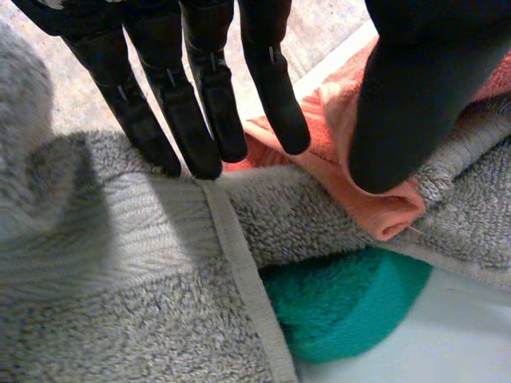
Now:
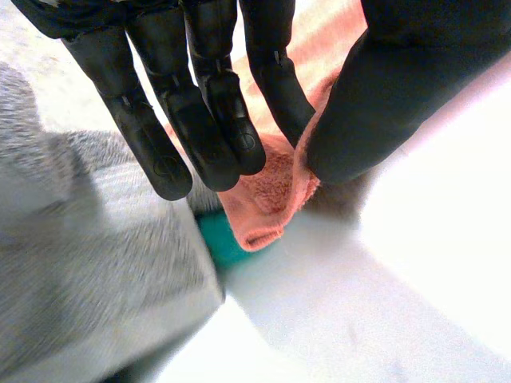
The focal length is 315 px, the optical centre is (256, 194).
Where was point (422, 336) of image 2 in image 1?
out of view
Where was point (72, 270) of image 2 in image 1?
[41, 356]
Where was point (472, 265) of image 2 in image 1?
out of view
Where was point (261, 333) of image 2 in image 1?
out of view
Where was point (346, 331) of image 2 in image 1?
out of view
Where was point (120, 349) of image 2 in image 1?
out of view
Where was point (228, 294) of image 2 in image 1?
out of view
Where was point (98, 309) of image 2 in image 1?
out of view
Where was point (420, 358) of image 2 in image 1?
out of view
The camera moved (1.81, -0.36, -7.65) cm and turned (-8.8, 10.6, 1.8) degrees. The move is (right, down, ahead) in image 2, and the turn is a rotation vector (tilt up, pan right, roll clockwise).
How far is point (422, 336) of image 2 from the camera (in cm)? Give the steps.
Same point in image 1: out of view, so can't triangulate
Depth by eye ≈ 12.6 cm
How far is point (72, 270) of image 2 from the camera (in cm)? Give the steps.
Same point in image 1: (41, 356)
Lens distortion: small
Corrected for the turn = (41, 356) rotated by (8.8, -10.6, -1.8) degrees = (-32, 326)
Shift in x = -32 - 72 = -104 px
Pixels from centre = -32 - 256 = -288 px
Depth = (focal length · move right - pixels from centre · move ahead) / shift = (315 · 1.81 - (-288) · (-7.65)) / (-104) = (570.15 - 2203.2) / (-104) = -1633.05 / (-104) = 15.7 cm
